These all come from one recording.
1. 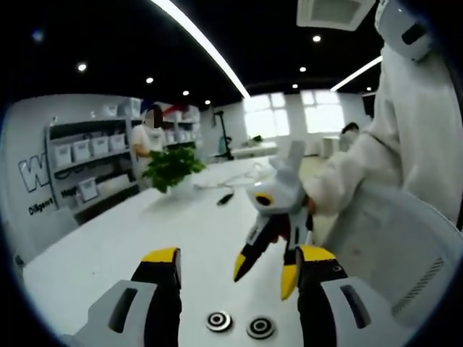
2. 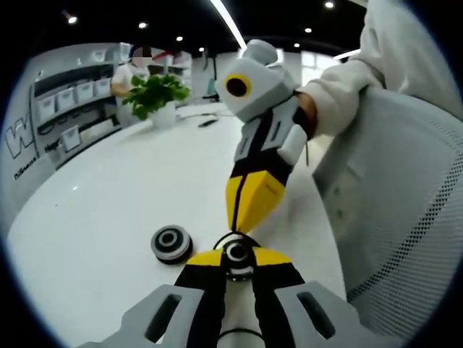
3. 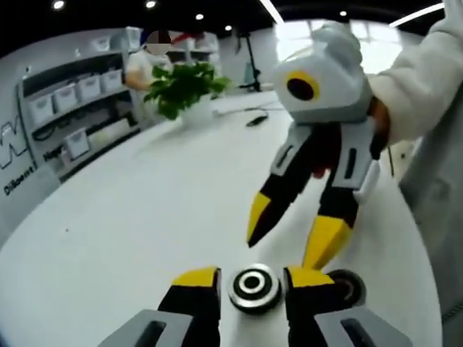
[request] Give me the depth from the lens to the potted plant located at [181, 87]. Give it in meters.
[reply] approximately 0.66 meters
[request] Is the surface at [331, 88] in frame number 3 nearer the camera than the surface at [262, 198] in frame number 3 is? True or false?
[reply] true
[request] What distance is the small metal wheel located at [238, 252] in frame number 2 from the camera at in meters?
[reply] approximately 0.12 meters
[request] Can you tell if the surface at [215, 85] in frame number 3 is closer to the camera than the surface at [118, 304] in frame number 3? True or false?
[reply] false
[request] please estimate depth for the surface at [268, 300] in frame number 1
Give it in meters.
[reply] approximately 0.21 meters
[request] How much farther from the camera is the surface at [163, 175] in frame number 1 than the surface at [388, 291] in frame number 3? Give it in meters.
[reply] 0.65 meters
